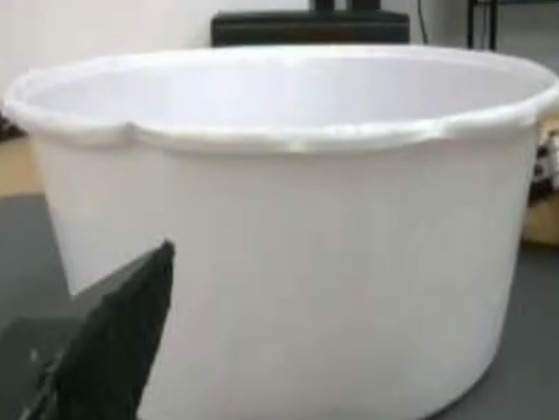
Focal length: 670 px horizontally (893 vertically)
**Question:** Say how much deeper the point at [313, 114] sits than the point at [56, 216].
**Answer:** Around 148 mm, I think.

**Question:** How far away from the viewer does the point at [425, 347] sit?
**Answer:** The depth is 244 mm.

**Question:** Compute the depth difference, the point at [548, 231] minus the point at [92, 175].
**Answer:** The gap is 175 mm.

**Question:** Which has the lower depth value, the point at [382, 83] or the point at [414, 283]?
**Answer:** The point at [414, 283] sits closer.

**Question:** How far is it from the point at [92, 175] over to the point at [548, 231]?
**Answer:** Estimated: 290 mm.

